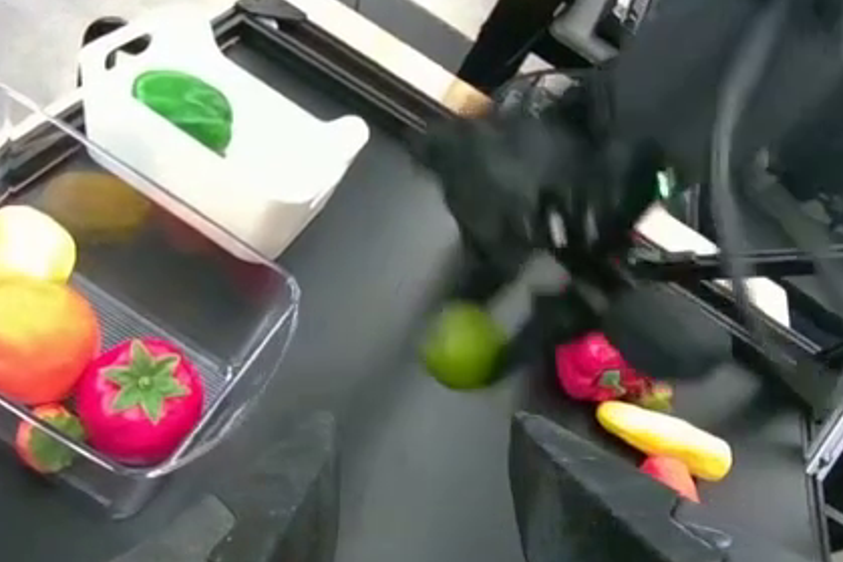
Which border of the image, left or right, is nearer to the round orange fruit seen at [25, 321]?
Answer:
left
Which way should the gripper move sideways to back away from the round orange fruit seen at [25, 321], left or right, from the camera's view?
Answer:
right
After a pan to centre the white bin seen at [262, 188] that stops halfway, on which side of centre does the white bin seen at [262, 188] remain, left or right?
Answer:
left
